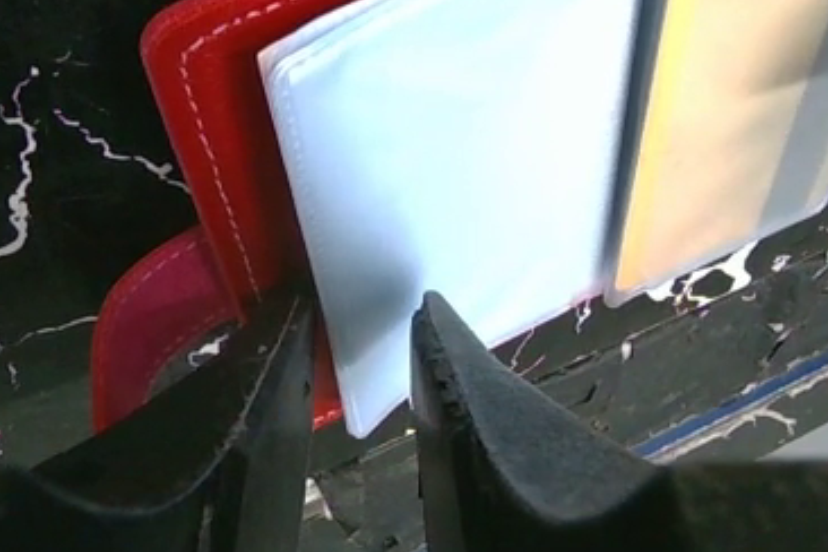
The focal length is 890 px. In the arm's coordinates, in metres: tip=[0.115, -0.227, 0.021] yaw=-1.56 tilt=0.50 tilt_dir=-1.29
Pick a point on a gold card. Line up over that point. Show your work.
Gold card: pixel (752, 50)
Spot straight below the gripper: (360, 304)
Error right in the picture ≈ 0.070 m
Error up in the picture ≈ 0.033 m
Picture right, in the arm's axes = (cos(yaw), sin(yaw)) = (cos(-1.56), sin(-1.56)) = (0.011, -1.000)
Picture up, in the arm's axes = (-sin(yaw), cos(yaw)) = (1.000, 0.011)
Move = error right × picture right + error up × picture up = 0.070 × (0.011, -1.000) + 0.033 × (1.000, 0.011) = (0.034, -0.070) m
Target = tip + move = (0.115, -0.227) + (0.034, -0.070) = (0.149, -0.297) m
Length of the move = √(0.034² + (-0.070)²) = 0.078 m
Lined up before the move (within 0.02 m)? 0.078 ≥ 0.02, so no
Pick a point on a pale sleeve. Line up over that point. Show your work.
Pale sleeve: pixel (455, 118)
Spot straight below the gripper: (360, 304)
Error right in the picture ≈ 0.013 m
Error up in the picture ≈ 0.038 m
Picture right, in the arm's axes = (cos(yaw), sin(yaw)) = (cos(-1.56), sin(-1.56)) = (0.011, -1.000)
Picture up, in the arm's axes = (-sin(yaw), cos(yaw)) = (1.000, 0.011)
Move = error right × picture right + error up × picture up = 0.013 × (0.011, -1.000) + 0.038 × (1.000, 0.011) = (0.038, -0.013) m
Target = tip + move = (0.115, -0.227) + (0.038, -0.013) = (0.153, -0.240) m
Length of the move = √(0.038² + (-0.013)²) = 0.040 m
Lined up before the move (within 0.02 m)? 0.040 ≥ 0.02, so no
